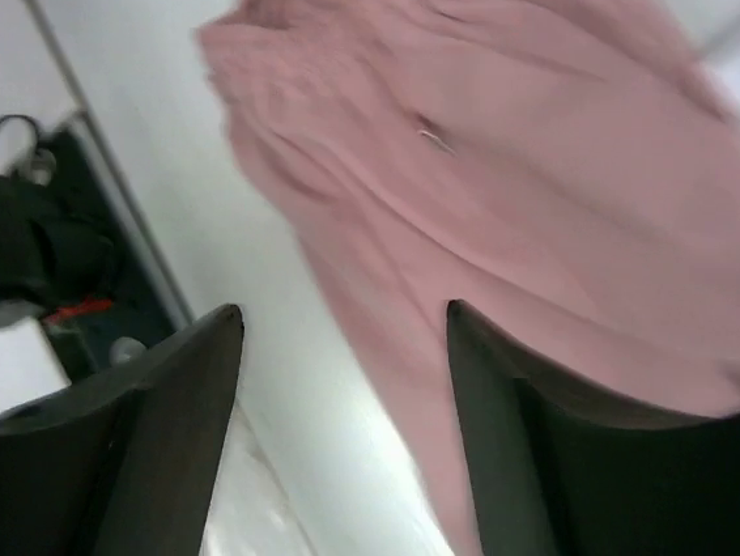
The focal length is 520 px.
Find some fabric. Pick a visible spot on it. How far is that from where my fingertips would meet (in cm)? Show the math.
Where the fingertips would meet: at (344, 312), depth ≈ 14.9 cm
Fabric: at (477, 121), depth ≈ 31.0 cm
Forward = object depth − fingertip depth = 31.0 − 14.9 = 16.1 cm
Right of the fingertips ≈ 7.5 cm
Down from the fingertips ≈ -9.4 cm
Straight-line distance = √(forward² + right² + down²) = √(16.1² + 7.5² + (-9.4)²) = 20.1 cm
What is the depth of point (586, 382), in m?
0.087
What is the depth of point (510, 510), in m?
0.087
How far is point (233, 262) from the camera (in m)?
0.365
